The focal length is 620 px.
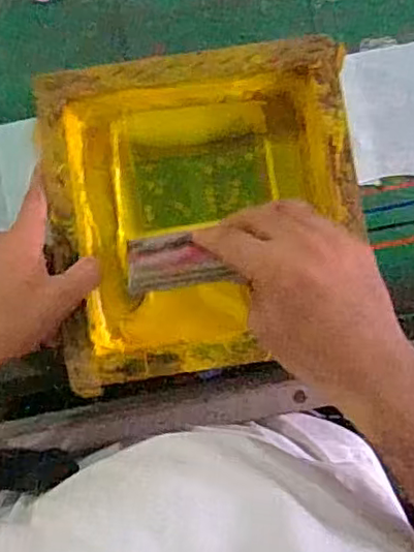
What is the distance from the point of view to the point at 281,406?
0.53m

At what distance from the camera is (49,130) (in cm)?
46.6

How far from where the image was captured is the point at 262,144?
51.4 centimetres

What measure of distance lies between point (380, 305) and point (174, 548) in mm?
175

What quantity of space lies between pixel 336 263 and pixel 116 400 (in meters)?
0.25

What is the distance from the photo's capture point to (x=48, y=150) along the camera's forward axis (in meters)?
0.47

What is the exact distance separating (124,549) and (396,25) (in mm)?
460

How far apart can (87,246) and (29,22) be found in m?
0.20

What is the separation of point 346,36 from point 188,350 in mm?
303

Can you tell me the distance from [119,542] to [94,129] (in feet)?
1.05

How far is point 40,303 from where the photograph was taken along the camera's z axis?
1.427 feet

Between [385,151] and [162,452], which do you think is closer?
[162,452]

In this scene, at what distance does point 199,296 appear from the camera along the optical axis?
0.50 meters

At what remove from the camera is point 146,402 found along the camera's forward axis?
1.731ft

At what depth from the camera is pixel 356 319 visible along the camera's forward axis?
358 millimetres

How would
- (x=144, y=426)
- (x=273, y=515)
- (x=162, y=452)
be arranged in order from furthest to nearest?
(x=144, y=426) > (x=162, y=452) > (x=273, y=515)

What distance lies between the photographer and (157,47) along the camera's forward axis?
1.699ft

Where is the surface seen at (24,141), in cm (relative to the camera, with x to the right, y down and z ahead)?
(-15.6, -11.5, 51.2)

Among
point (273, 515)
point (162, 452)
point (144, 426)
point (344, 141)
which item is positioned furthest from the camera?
point (144, 426)

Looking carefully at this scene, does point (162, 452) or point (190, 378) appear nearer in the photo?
point (162, 452)

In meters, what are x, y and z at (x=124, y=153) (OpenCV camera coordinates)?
(-0.070, -0.104, 0.510)

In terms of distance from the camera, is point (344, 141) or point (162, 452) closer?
point (162, 452)

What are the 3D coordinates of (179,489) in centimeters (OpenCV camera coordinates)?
(-1.6, 12.1, 36.6)
